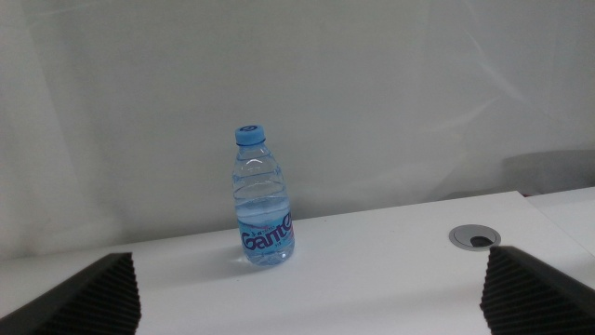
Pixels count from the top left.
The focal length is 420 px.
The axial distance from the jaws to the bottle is 33.7 cm.
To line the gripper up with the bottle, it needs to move 4.5 cm to the left.
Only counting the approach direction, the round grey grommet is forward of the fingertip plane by 34.9 cm.
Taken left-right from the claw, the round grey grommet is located 20.6 cm to the right.
